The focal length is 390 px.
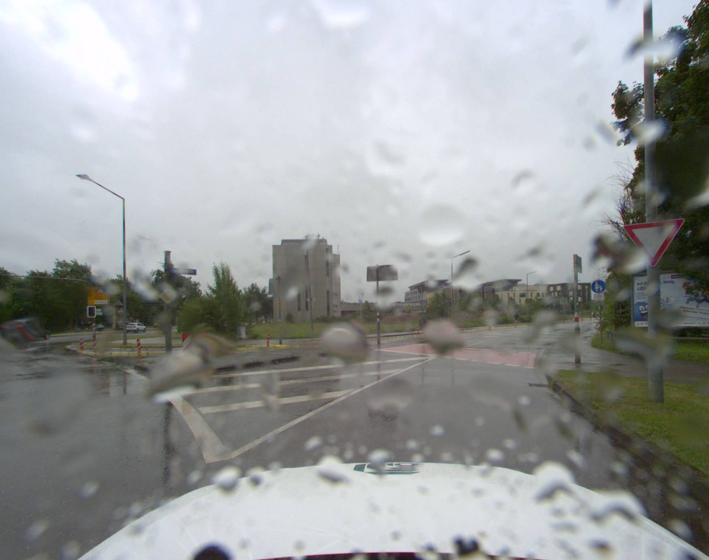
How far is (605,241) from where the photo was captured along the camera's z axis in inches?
260

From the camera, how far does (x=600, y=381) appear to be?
8.27 meters

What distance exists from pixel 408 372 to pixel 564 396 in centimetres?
450

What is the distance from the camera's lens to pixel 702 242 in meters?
16.2

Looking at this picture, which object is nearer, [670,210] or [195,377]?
[195,377]

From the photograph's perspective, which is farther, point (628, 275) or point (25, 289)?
point (25, 289)

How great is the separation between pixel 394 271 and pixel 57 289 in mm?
79841

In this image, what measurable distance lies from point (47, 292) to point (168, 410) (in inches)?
2893

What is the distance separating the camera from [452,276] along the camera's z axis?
46328 mm

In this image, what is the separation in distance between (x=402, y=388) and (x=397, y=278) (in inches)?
481

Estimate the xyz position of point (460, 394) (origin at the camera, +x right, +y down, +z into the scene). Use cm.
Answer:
(217, 229, 766)

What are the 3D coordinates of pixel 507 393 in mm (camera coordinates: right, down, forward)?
(3154, 2304, 7725)

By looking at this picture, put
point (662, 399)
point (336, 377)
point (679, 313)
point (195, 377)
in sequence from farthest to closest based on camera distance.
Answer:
point (679, 313), point (195, 377), point (336, 377), point (662, 399)

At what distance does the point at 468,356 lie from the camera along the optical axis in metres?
15.1

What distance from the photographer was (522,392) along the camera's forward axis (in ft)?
25.4

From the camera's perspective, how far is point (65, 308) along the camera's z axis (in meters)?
80.5

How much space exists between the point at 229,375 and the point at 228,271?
78.3 feet

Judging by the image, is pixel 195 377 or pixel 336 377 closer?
pixel 336 377

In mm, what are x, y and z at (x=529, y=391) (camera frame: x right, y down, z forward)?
(3776, 2361, 8027)

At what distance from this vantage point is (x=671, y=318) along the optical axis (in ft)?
56.3

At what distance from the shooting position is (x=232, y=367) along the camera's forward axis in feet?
37.9

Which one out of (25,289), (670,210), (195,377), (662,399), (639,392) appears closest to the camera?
(662,399)

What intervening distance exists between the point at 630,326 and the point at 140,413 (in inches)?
831
